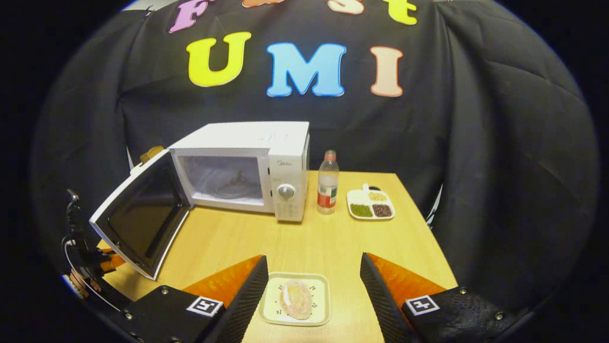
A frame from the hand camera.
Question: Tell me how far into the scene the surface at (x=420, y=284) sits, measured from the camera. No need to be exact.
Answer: Roughly 3 inches.

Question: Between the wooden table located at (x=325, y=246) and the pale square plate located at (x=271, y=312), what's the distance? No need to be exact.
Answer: Roughly 9 inches.

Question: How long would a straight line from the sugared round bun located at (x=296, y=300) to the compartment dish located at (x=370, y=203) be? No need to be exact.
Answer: Roughly 16 inches.

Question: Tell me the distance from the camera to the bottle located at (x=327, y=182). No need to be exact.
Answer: Roughly 21 inches.

